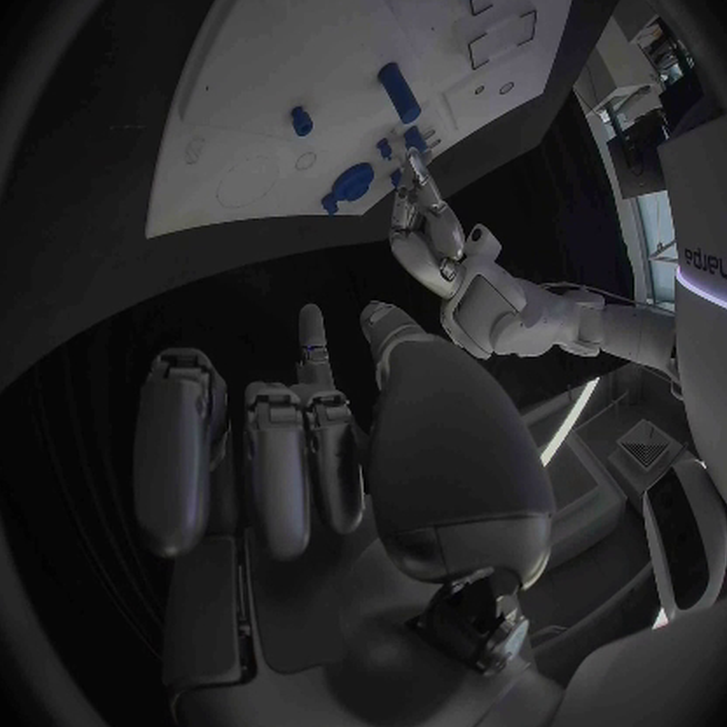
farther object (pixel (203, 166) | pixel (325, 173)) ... Pixel (325, 173).
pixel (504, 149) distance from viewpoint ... 419 mm.
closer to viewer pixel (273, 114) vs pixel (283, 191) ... Pixel (273, 114).
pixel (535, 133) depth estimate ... 371 mm.
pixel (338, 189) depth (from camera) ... 275 mm.
